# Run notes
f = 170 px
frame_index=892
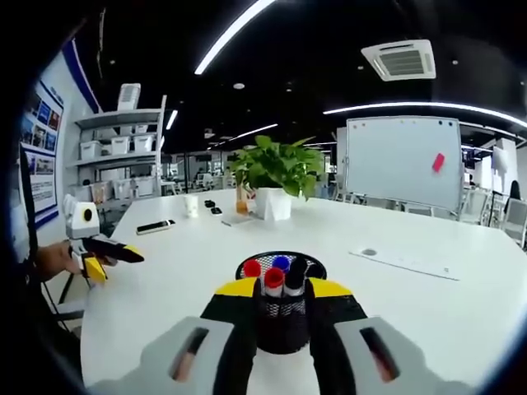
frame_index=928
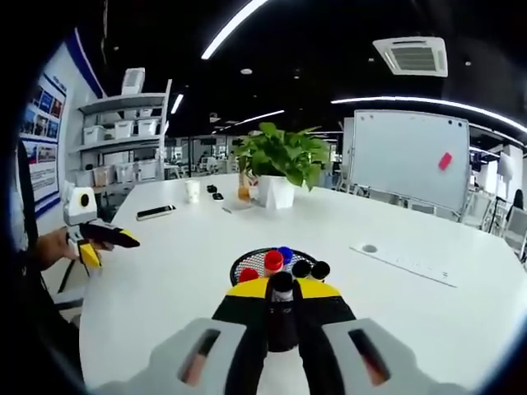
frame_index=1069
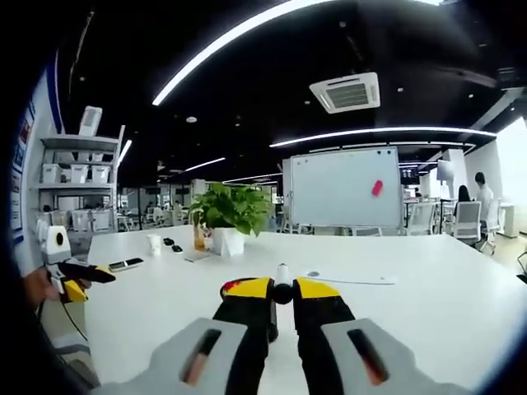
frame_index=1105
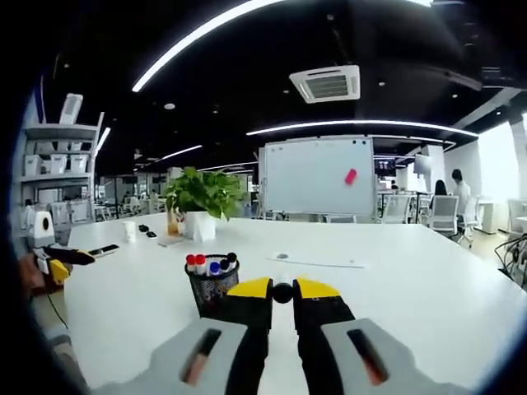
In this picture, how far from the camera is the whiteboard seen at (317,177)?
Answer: 1.30 meters
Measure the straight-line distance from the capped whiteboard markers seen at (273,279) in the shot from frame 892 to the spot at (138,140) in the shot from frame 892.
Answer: 2.58 meters
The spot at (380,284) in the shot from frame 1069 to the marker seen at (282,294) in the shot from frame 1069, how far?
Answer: 0.42 meters
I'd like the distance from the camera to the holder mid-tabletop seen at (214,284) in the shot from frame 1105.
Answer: 0.22 meters
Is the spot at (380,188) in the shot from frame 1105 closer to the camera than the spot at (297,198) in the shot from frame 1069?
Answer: no
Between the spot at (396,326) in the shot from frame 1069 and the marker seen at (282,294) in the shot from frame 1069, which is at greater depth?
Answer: the spot at (396,326) in the shot from frame 1069
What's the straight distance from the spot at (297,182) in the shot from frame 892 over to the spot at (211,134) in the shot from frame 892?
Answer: 5.03 meters
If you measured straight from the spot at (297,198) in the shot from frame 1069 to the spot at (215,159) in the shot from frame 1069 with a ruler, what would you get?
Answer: 4.31 meters
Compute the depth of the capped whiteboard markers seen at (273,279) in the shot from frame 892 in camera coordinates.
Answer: 0.12 meters
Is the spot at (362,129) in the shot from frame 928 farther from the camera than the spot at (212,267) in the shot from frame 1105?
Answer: yes
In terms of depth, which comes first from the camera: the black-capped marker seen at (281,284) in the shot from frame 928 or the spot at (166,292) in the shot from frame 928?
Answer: the black-capped marker seen at (281,284) in the shot from frame 928
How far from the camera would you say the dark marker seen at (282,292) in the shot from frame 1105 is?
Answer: 0.10 meters
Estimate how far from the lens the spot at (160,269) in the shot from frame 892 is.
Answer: 0.30 meters
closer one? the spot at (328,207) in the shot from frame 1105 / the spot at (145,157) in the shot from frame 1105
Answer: the spot at (328,207) in the shot from frame 1105
